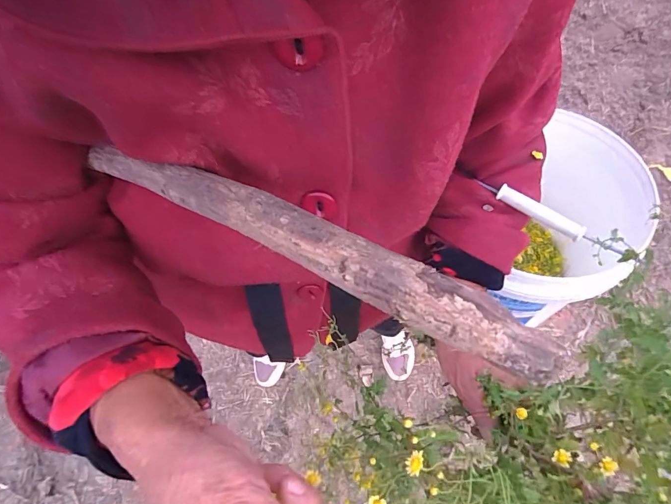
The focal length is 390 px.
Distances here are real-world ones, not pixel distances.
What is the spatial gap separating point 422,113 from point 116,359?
0.733ft

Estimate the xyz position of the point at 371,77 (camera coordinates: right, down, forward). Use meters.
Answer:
(0.020, -0.098, 0.219)

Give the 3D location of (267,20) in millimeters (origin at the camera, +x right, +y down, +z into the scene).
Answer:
(-28, -95, 160)

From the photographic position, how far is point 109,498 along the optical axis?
122.8 cm

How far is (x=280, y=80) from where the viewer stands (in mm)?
202

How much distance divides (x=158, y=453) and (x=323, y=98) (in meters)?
0.20

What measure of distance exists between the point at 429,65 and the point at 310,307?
10.26 inches

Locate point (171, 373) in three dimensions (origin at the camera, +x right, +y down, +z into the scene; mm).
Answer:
(-102, 76, 247)

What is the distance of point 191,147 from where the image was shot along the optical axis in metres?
0.22

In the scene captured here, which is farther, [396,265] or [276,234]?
[276,234]

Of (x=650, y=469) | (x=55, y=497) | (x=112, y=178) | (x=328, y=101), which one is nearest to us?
(x=328, y=101)

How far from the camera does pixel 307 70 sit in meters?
0.20

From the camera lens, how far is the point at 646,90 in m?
1.68

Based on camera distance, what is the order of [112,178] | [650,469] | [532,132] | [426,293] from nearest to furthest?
[426,293] < [650,469] < [112,178] < [532,132]

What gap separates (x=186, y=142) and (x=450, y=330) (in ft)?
0.55

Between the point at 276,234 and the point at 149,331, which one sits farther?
the point at 149,331

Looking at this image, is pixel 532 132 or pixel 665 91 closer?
pixel 532 132

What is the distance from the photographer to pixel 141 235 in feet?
0.97

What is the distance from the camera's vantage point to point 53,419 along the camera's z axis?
0.21 m

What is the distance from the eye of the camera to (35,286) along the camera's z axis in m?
0.25

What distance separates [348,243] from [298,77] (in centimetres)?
9.5

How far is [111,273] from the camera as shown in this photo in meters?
0.28

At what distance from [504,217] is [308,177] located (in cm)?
22.2
